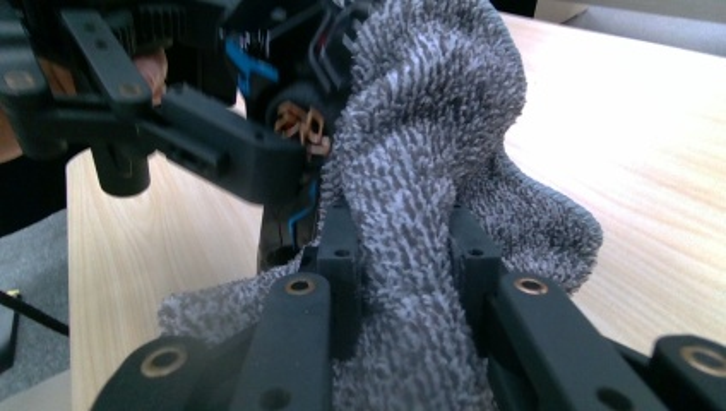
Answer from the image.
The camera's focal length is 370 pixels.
Say the depth of the spot at pixel (x=144, y=268). In centimetres, please.
Maybe 30.9 centimetres.
I want to know how far the spot at pixel (x=723, y=214) is from the camera. In centimetres, please.
The spot at pixel (x=723, y=214) sits about 23.7 centimetres away.
Determine whether the spot at pixel (x=146, y=291) is located at a distance greater than 40 centimetres from the camera. Reply YES or NO.
NO.
camera to the spot at pixel (x=492, y=355) distance pls
In centimetres, please.
Somewhere near 7.1 centimetres.
Depth of the spot at pixel (x=557, y=81) minus depth of the spot at pixel (x=531, y=305), in centimetres?
That's about 31.4 centimetres.
From this vantage point, how far off is the spot at pixel (x=235, y=264), in centimetres?
29.1 centimetres from the camera.
What distance separates the spot at pixel (x=723, y=214) from the spot at pixel (x=235, y=264), in centimetres?
About 33.7 centimetres, straight-line.
